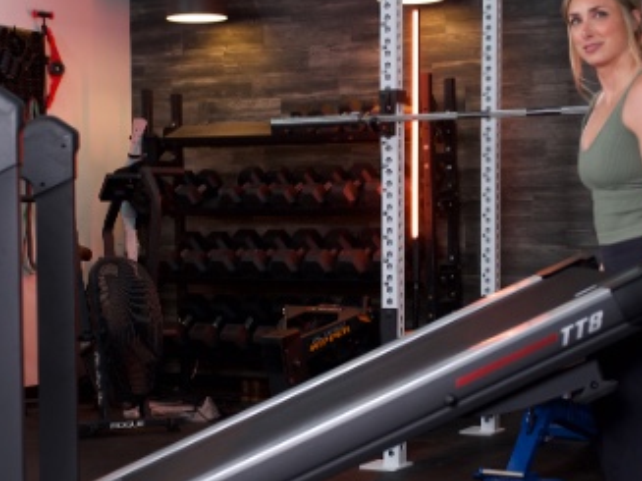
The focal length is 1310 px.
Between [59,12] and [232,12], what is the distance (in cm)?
105

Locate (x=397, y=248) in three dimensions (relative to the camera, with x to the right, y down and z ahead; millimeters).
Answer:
(311, 33, 5322)

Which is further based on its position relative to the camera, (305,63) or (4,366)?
(305,63)

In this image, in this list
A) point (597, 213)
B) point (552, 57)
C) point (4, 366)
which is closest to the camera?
point (4, 366)

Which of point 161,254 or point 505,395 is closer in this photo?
point 505,395

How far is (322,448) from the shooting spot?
255cm

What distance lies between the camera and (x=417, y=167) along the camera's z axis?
5855 mm

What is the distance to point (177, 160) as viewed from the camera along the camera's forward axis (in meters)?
8.00

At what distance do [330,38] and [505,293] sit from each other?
4.80 m

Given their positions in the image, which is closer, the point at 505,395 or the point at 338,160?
the point at 505,395

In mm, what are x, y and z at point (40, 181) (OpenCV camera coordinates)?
(-624, -130, 2916)

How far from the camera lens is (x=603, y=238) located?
2.98 metres

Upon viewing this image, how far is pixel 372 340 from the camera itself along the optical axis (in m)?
6.66

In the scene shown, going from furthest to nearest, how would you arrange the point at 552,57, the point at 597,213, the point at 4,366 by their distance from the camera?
the point at 552,57, the point at 597,213, the point at 4,366

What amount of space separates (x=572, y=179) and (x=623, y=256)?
4204 mm

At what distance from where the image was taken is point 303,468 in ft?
8.37

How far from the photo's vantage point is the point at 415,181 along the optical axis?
5.75m

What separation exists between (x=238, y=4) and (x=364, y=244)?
1.88m

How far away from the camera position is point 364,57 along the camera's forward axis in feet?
25.4

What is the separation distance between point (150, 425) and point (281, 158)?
203cm

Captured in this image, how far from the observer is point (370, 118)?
490 cm

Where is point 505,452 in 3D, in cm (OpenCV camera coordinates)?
(82, 94, 576)

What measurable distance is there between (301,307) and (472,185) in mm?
1236
